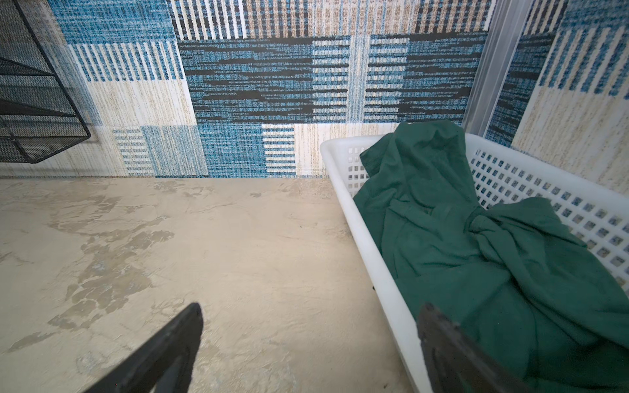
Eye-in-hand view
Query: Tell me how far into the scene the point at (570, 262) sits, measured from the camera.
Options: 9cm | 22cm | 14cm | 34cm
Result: 22cm
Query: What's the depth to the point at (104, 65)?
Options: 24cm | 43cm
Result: 43cm
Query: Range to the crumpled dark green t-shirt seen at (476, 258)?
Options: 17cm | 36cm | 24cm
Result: 24cm
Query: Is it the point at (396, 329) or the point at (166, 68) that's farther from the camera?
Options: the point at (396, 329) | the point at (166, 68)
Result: the point at (166, 68)
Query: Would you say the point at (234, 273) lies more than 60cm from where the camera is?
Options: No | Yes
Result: No
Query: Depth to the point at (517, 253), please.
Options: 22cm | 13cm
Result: 22cm
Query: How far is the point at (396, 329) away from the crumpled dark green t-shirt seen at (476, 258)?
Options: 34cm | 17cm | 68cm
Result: 17cm
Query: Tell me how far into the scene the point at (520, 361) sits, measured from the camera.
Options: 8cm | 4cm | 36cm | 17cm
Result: 17cm
